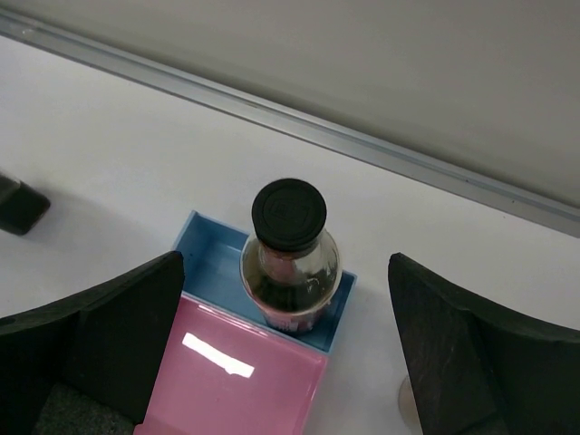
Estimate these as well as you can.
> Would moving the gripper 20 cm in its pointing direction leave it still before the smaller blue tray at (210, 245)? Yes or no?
No
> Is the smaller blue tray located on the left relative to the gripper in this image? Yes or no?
Yes
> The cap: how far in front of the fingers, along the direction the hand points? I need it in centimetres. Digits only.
1.6
